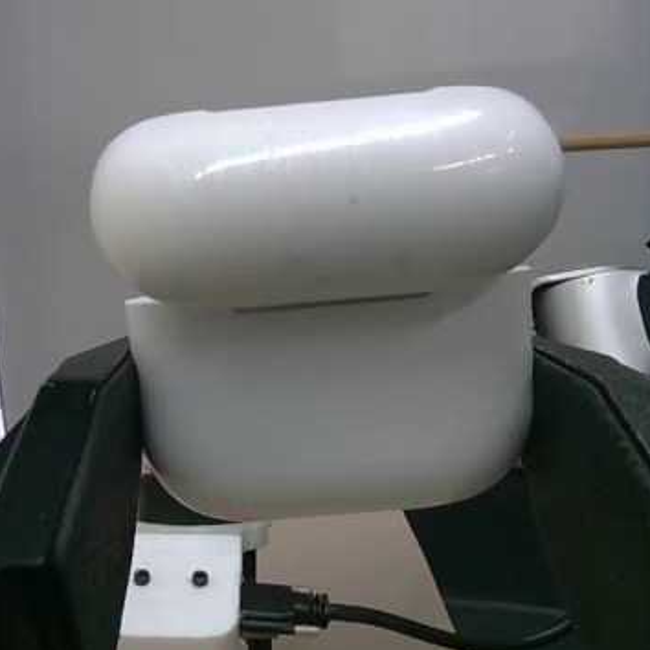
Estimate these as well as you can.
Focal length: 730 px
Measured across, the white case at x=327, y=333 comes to 5 centimetres.
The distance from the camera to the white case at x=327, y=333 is 9 centimetres.
